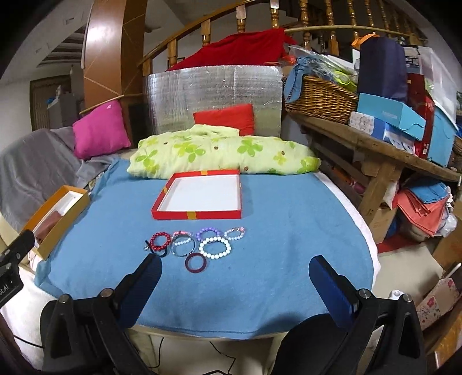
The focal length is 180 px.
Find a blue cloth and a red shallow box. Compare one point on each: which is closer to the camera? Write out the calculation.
Blue cloth: at (257, 290), depth: about 32.3 cm
Red shallow box: at (198, 194), depth: about 59.7 cm
Depths: 32.3 < 59.7
Closer: blue cloth
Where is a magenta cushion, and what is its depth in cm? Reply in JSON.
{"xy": [100, 133], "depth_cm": 76.6}
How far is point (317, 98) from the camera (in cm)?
69.3
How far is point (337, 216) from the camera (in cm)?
49.4
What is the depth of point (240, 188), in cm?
57.8
